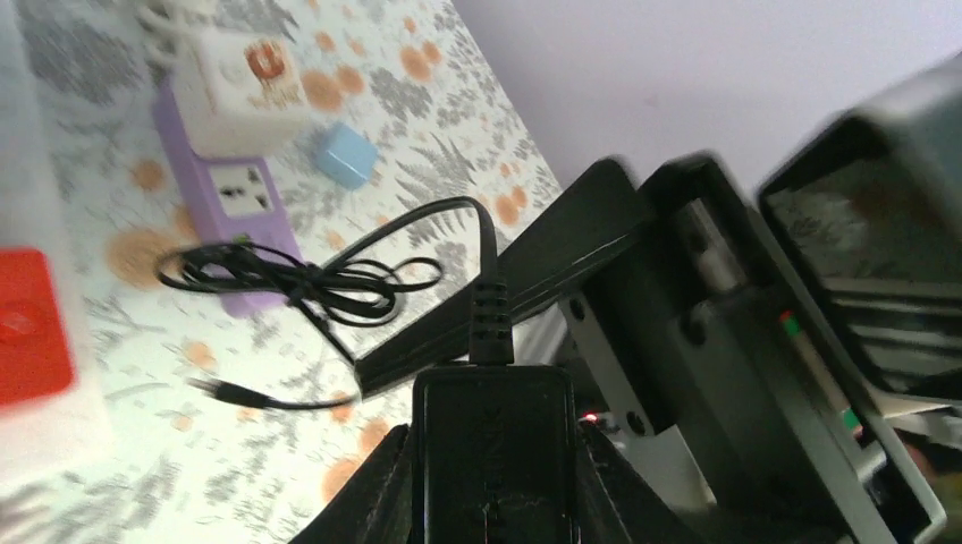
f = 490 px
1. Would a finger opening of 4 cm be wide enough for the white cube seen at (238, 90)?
no
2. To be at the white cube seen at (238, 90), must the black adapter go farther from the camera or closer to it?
farther
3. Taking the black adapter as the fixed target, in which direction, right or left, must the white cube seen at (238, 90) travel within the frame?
right
